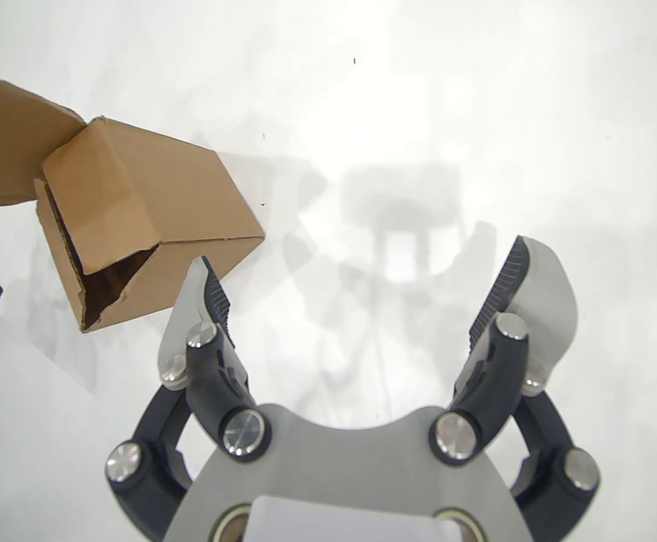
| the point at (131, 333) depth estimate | 25.9 centimetres |
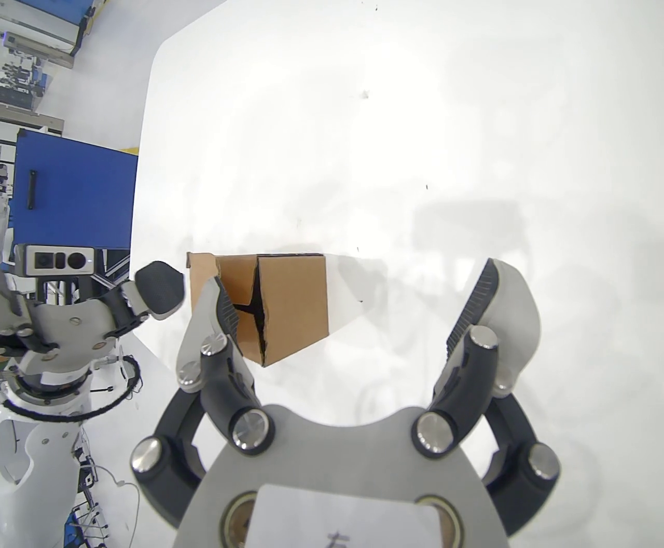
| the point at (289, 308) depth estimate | 19.8 centimetres |
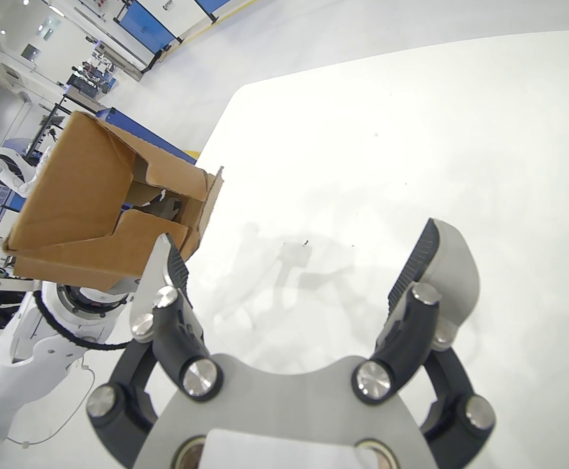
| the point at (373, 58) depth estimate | 43.1 centimetres |
